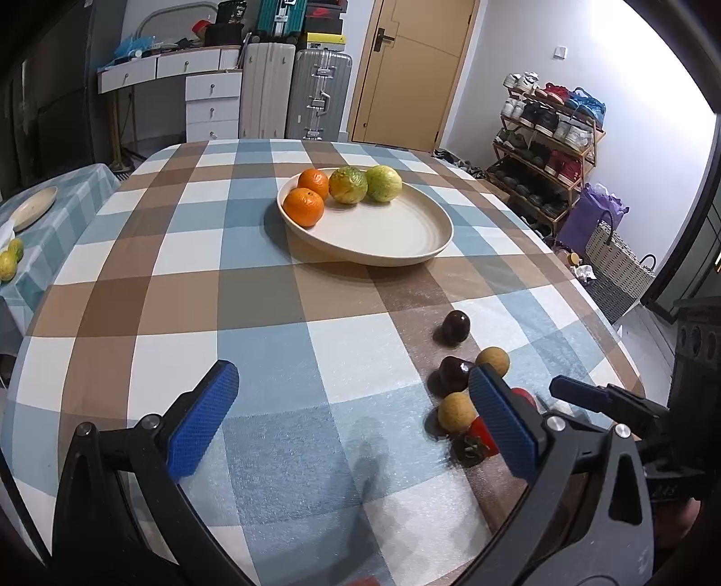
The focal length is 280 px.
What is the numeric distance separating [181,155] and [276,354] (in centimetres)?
44.8

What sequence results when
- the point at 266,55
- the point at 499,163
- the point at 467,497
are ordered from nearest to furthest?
the point at 467,497 < the point at 266,55 < the point at 499,163

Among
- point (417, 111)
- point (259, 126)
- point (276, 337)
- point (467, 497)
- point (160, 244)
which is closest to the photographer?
point (467, 497)

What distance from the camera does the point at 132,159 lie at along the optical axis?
1361mm

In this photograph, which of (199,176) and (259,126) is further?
(259,126)

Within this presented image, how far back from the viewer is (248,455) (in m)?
0.123

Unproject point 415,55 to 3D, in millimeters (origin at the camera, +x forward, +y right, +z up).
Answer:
(1708, 524, 1902)

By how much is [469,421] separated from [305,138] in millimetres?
1792

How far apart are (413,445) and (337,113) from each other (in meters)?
1.811

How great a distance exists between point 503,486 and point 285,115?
1832mm

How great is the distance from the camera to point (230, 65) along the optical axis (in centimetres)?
112.8

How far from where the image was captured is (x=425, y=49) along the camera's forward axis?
1671 mm

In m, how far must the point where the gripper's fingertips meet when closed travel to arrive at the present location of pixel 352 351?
0.060

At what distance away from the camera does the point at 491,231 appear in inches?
14.96

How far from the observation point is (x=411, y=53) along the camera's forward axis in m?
1.685

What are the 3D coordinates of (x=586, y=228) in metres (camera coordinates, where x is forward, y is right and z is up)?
(0.999, 1.163, 0.266)

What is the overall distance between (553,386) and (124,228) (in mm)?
452

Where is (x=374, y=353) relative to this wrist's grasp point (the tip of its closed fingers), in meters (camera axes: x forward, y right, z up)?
(0.061, 0.015, -0.016)

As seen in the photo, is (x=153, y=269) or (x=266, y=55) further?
(x=266, y=55)

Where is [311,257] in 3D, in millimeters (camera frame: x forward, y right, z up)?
(255, -39, 23)

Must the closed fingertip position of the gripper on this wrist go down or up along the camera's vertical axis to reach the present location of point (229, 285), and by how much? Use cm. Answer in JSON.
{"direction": "up", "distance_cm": 3.2}

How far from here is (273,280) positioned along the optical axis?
22.4cm

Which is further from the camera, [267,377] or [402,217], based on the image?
[402,217]

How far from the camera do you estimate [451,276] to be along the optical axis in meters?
0.274

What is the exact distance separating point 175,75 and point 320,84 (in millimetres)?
899

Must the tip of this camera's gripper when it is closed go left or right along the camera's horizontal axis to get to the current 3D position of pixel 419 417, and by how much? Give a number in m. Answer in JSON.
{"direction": "right", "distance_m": 0.043}

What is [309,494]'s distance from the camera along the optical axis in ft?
0.374
